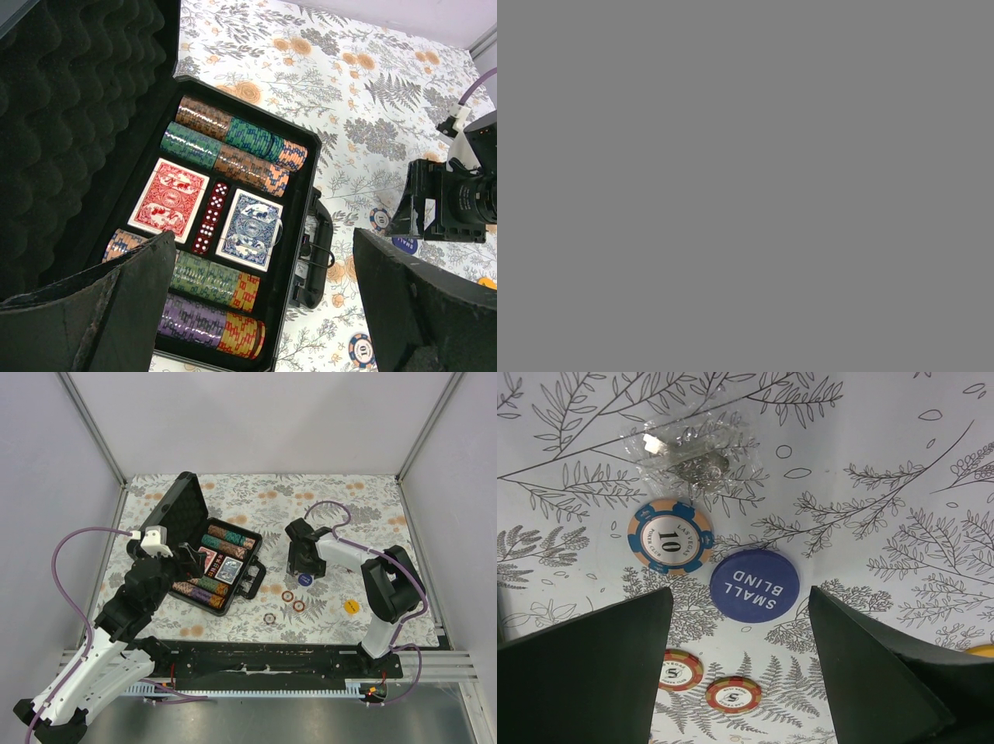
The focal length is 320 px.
Query: Euclidean distance, fingertips → the blue deck seen at [250, 230] in cm? Format: JSON
Result: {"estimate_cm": 24.4}
Query: Euclidean distance, fingertips → the black case seen at [82, 123] in cm? Format: JSON
Result: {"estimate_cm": 19.9}
Query: Euclidean distance, fingertips → the red deck seen at [168, 201] in cm? Format: JSON
Result: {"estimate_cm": 24.9}
